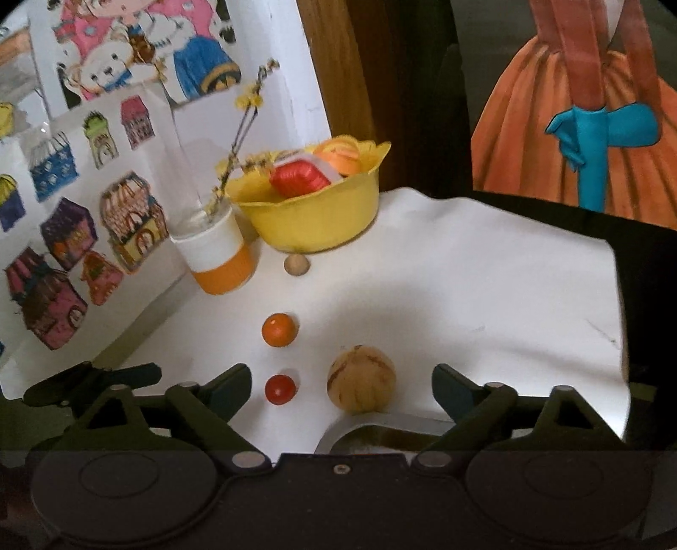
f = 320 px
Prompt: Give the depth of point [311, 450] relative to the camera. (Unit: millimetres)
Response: 204mm

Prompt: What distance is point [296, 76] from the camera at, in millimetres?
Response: 444mm

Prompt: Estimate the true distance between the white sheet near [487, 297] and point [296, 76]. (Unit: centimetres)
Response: 43.8cm

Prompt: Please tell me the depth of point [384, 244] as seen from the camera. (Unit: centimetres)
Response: 38.8cm

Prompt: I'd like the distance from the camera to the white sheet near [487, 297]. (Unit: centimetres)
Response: 28.4cm

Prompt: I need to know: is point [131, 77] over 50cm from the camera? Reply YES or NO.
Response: NO

